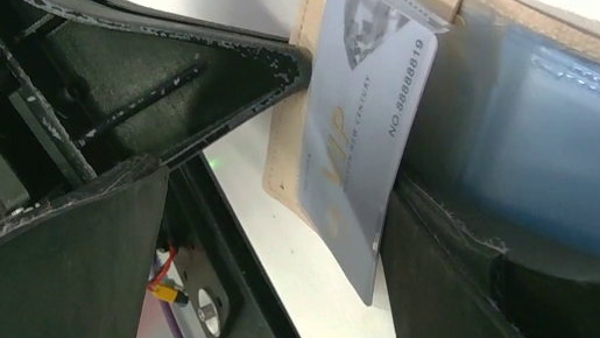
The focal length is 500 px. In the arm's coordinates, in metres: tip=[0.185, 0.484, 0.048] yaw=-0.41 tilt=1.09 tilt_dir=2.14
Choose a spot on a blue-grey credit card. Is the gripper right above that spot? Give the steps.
Blue-grey credit card: at (376, 42)
Where the gripper would land: (325, 149)
Error right in the image ~ 0.020 m
Error up in the image ~ 0.038 m
Image right, in the arm's axes = (cos(yaw), sin(yaw)) = (cos(-0.41), sin(-0.41)) = (0.917, -0.399)
Image up, in the arm's axes = (-sin(yaw), cos(yaw)) = (0.399, 0.917)
Move = error right * image right + error up * image up = 0.020 * (0.917, -0.399) + 0.038 * (0.399, 0.917) = (0.034, 0.027) m
Target = tip + move = (0.185, 0.484) + (0.034, 0.027) = (0.219, 0.511) m
Length of the move = sqrt(0.034**2 + 0.027**2) = 0.043 m
Lined up (within 0.02 m)? 0.043 >= 0.02, so no
